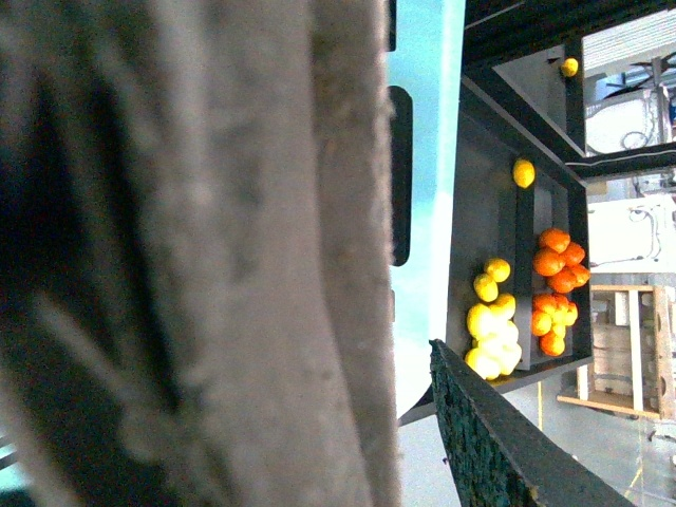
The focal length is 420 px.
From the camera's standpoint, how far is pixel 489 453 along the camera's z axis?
0.228 feet

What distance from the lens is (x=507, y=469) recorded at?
64 mm

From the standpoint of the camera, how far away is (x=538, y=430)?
0.070m
